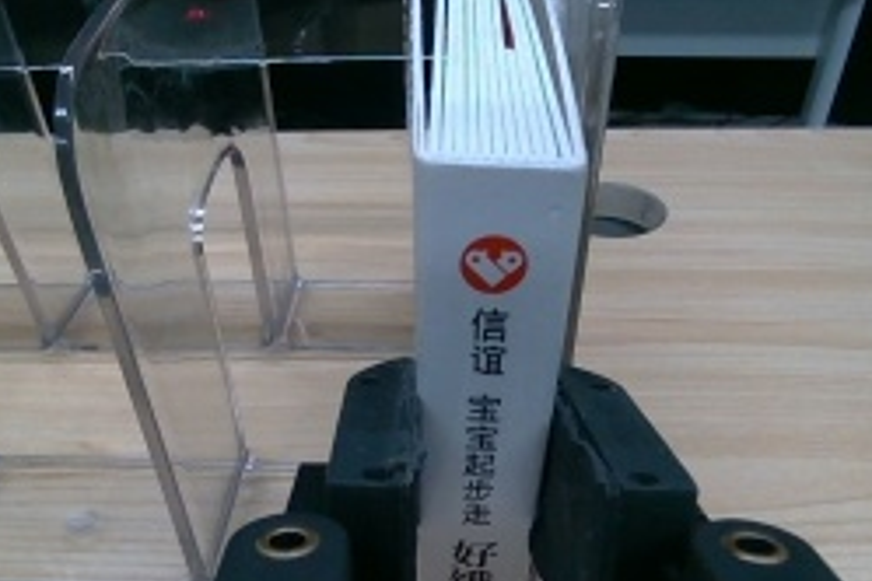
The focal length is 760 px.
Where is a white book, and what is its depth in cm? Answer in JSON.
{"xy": [495, 124], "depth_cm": 7.3}
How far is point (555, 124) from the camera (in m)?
0.073
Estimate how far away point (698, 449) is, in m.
0.222
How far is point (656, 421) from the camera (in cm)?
23.1
